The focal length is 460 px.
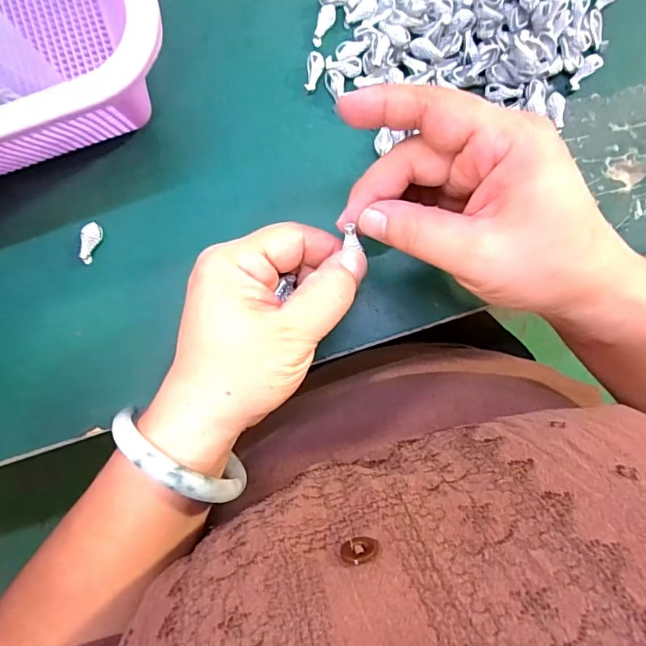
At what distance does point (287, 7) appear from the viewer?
27.4cm

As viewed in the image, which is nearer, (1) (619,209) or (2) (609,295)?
(2) (609,295)

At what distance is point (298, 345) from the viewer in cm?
19.1

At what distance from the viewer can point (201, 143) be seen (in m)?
0.267

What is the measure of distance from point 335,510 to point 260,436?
0.128m

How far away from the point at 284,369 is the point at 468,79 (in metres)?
0.198

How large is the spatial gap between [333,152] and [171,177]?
9.5cm

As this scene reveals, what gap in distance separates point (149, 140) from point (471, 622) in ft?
0.907

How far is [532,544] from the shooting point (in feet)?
0.463

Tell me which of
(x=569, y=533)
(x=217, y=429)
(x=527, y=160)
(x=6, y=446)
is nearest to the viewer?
(x=569, y=533)

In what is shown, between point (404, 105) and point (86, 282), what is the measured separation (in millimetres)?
194

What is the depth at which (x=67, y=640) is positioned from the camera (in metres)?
0.194

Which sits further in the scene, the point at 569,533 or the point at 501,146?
the point at 501,146

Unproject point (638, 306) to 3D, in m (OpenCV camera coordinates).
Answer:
(0.128, -0.006, 0.185)

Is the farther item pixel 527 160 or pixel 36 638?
pixel 36 638

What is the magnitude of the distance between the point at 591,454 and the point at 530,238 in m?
0.081

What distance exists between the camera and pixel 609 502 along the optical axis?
0.144m

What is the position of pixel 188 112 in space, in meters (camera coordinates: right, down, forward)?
(-0.079, -0.124, 0.268)

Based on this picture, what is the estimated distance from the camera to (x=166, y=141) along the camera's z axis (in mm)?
267

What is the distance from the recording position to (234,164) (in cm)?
26.6

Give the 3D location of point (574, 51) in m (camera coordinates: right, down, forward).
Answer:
(0.143, -0.154, 0.260)

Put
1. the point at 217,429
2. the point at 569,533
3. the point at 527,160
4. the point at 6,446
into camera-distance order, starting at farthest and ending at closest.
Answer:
the point at 6,446, the point at 217,429, the point at 527,160, the point at 569,533

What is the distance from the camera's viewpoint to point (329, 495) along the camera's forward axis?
0.612ft
